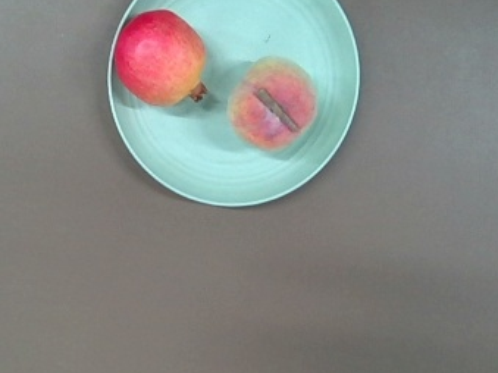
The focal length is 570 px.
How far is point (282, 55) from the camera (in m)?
0.523
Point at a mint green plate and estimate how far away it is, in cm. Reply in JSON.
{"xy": [254, 8], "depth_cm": 51.4}
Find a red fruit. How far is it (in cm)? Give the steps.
Pixel: (160, 56)
Opposite edges: (157, 10), (161, 106)
Size in the image = √((161 - 157)² + (106 - 10)²) = 96 px
True size ≈ 7.6 cm
Distance from the camera = focal length · true size / size in the image = 570 · 7.6 / 96 = 45.1 cm
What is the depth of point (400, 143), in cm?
54.5
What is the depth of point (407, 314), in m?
0.584
